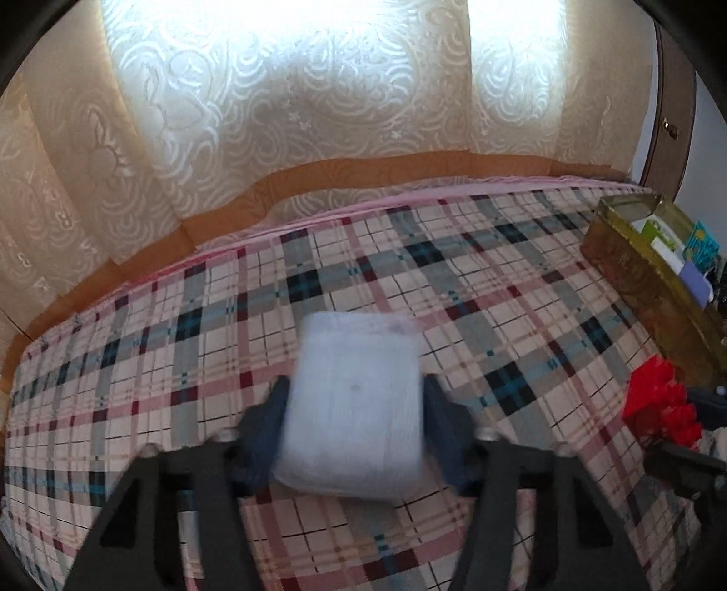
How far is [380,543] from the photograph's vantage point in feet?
0.27

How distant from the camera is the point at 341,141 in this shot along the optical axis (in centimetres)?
20.5

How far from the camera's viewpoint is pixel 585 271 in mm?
163

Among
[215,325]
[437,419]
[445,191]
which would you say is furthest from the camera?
[445,191]

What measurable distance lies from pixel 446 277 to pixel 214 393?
0.15m

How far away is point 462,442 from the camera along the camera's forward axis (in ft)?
0.24

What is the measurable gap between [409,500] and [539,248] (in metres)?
0.20

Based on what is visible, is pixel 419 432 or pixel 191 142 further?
pixel 191 142

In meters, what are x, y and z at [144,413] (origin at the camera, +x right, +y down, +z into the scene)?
(-0.126, 0.061, 0.122)

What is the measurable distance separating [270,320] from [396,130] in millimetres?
182

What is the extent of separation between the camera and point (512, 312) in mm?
148

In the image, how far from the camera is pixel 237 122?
16.1cm

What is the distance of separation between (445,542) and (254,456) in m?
0.08

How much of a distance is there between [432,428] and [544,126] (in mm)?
331

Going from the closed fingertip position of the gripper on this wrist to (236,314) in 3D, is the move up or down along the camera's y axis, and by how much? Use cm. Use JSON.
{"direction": "up", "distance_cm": 3.2}

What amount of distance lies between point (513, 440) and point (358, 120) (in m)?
0.24

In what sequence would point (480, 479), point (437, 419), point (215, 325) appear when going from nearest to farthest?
1. point (480, 479)
2. point (437, 419)
3. point (215, 325)

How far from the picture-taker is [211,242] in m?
0.21

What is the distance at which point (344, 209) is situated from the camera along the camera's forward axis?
0.22m

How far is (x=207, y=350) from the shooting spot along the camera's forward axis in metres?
0.15

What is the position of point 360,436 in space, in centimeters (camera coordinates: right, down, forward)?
(0.2, 4.5, 9.2)

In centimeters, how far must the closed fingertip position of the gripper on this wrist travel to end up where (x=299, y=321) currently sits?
5.0

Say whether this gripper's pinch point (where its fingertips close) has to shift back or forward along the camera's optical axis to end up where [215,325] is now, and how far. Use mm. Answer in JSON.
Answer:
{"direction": "forward", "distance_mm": 29}

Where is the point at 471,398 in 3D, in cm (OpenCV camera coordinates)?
(5.5, 4.1, 11.9)

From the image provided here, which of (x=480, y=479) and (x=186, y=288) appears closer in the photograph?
(x=480, y=479)

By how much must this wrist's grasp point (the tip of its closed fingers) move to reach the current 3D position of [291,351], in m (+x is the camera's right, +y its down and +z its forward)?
(-0.034, -0.013, 0.014)

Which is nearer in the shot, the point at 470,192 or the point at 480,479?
the point at 480,479
